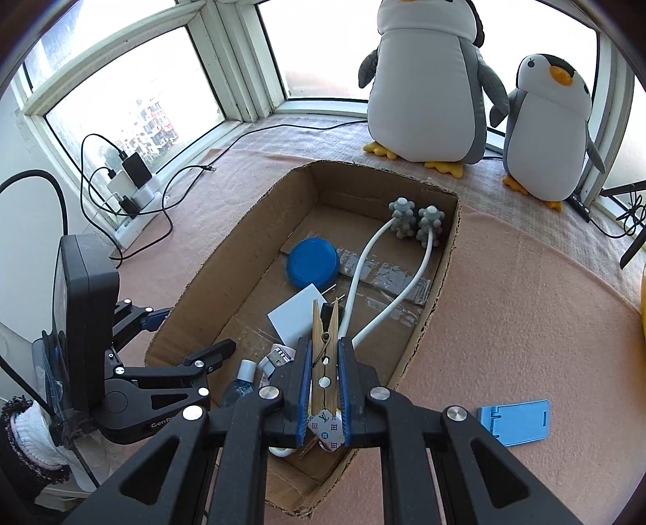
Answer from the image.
checking depth order, pixel (169, 192) or the wooden clothespin located at (324, 360) nearer the camera?
wooden clothespin located at (324, 360)
The blue phone stand located at (514, 420) or pixel (177, 114): which one is nearer the camera?
blue phone stand located at (514, 420)
How far is pixel (354, 406) from me, looking through this camera? Give it in millimeters. Number only.
71
Could you estimate how far pixel (527, 179) is from the camera? Give it in millimeters. Number only.
230
Judge whether pixel (137, 255) lies more than 700 mm away from the camera. Answer yes or no.
no
How far apart, point to point, are the wooden clothespin located at (324, 360) and the blue phone stand located at (514, 420)? Give it in millimeters. Number only.
170
how far between pixel (354, 406) and pixel (280, 326)
Give it in millimeters. Number only.
129
